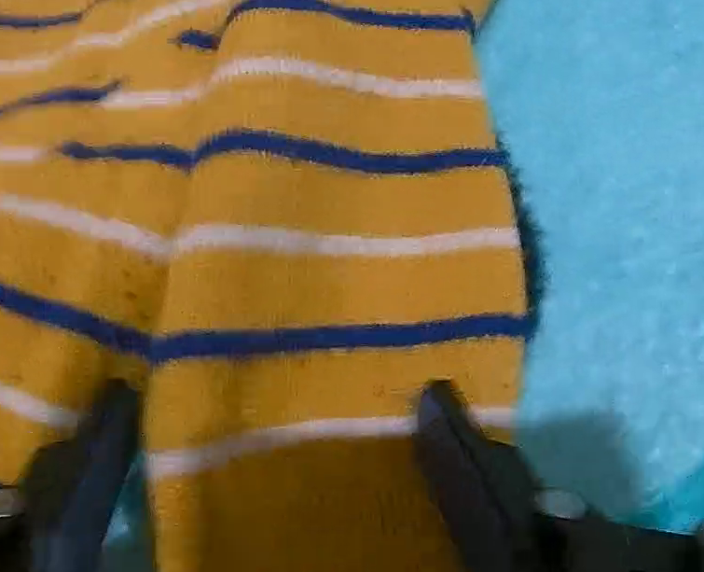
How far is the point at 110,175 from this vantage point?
13.4cm

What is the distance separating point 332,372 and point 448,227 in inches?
1.56

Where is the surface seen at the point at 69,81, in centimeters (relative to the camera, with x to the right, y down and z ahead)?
(-8.5, -6.2, 15.2)

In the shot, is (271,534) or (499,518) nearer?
(499,518)

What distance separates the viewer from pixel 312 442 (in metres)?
0.111

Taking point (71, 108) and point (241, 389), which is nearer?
point (241, 389)

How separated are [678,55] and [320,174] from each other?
11.1cm

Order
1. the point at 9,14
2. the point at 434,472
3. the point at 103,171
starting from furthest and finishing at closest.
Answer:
1. the point at 9,14
2. the point at 103,171
3. the point at 434,472

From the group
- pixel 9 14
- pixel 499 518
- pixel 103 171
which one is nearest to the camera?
pixel 499 518

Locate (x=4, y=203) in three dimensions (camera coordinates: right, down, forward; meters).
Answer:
(-0.094, -0.021, 0.134)

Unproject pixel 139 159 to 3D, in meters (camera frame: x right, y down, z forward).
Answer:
(-0.053, -0.032, 0.135)

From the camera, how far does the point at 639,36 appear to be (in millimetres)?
140

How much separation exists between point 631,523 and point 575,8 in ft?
0.448

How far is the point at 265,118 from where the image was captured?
4.64 inches

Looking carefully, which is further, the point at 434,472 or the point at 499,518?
the point at 434,472

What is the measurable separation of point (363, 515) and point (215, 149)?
81mm

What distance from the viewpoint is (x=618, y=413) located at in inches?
4.51

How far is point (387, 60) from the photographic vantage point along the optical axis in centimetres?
13.2

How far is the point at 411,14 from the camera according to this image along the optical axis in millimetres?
136

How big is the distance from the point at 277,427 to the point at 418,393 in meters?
0.029

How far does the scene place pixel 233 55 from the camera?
0.124m

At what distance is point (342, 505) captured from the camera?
0.358 feet

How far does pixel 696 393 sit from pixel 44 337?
6.00 inches
